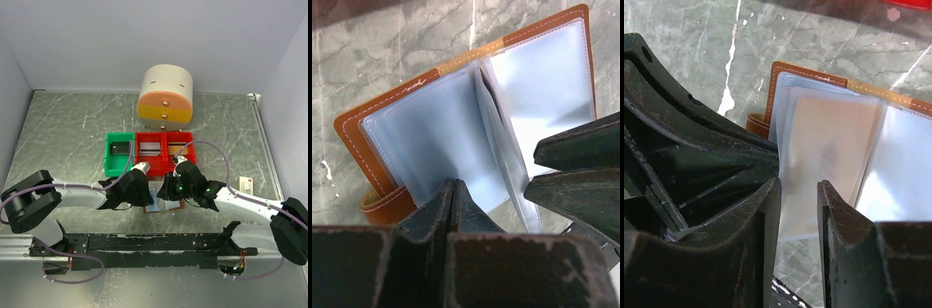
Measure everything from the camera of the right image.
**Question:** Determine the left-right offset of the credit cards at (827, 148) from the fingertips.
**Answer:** Should be 1.2 centimetres right.

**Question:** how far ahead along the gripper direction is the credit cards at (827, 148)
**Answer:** 1.8 centimetres.

